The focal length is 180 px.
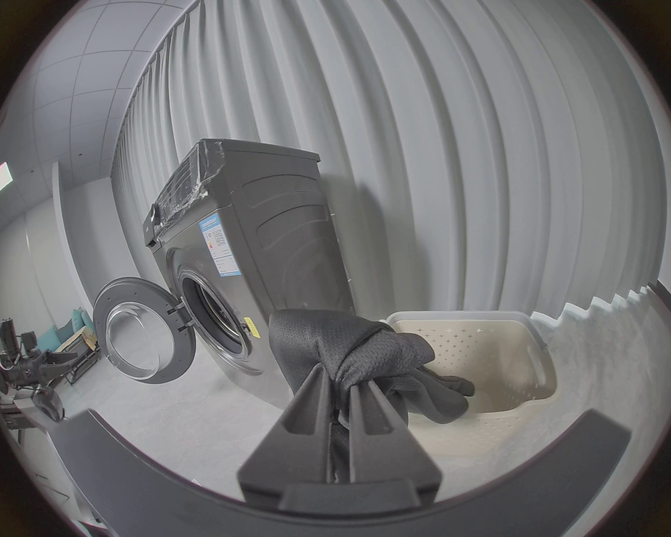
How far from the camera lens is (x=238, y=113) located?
688 mm

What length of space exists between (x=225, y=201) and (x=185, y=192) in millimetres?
94

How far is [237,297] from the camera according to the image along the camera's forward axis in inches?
12.98

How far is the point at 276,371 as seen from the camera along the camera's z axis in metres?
0.42

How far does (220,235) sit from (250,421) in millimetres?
768

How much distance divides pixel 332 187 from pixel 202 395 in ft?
4.01

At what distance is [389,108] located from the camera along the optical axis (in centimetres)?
53.4

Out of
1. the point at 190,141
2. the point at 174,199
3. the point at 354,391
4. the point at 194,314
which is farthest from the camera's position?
the point at 190,141

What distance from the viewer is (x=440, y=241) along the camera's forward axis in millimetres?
652

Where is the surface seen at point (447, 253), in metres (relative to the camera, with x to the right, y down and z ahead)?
(0.440, -0.061, 0.649)

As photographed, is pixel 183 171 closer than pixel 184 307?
Yes

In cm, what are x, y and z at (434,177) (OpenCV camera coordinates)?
(35.3, -32.7, 56.1)

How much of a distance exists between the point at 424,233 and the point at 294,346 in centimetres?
73.2

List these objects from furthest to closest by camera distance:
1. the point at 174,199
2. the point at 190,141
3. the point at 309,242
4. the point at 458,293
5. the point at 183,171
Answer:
the point at 190,141 > the point at 458,293 > the point at 309,242 > the point at 174,199 > the point at 183,171

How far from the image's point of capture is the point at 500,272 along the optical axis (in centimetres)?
57.6

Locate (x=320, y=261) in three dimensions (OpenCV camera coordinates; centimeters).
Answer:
(-4.3, -2.1, 51.6)

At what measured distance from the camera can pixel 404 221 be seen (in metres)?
0.69

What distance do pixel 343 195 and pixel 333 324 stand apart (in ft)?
2.35

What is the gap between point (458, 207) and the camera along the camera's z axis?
1.877 feet

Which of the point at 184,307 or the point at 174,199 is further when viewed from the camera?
the point at 184,307

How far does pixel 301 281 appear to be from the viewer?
43.0 centimetres

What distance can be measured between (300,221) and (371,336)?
0.40 meters
